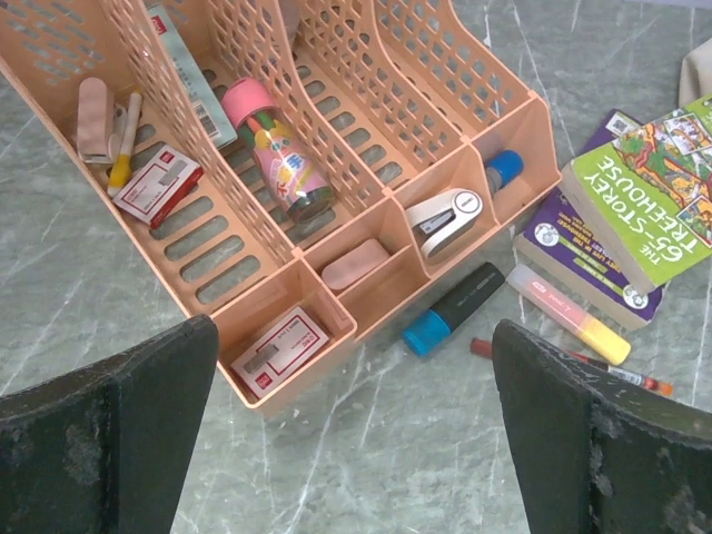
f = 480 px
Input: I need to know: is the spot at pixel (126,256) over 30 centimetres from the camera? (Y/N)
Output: Y
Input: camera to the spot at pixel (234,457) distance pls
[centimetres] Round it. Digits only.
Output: 36
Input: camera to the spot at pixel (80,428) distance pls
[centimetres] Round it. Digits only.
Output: 8
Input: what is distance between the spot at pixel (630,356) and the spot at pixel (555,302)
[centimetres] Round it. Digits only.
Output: 8
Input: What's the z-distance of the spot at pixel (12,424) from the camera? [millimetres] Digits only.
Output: 69
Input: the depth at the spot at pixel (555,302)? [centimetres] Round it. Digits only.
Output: 41
